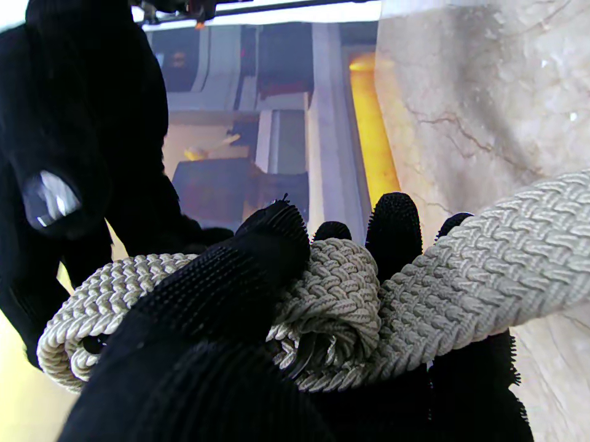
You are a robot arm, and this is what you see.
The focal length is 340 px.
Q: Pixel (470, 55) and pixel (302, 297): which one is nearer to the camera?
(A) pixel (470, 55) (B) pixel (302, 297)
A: B
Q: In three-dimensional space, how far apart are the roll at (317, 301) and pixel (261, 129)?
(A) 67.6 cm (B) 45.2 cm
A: A
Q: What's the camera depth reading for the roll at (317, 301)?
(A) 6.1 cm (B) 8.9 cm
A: B
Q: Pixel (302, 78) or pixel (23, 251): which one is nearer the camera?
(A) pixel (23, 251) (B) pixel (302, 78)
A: A
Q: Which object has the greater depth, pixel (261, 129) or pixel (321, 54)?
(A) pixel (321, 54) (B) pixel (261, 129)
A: A
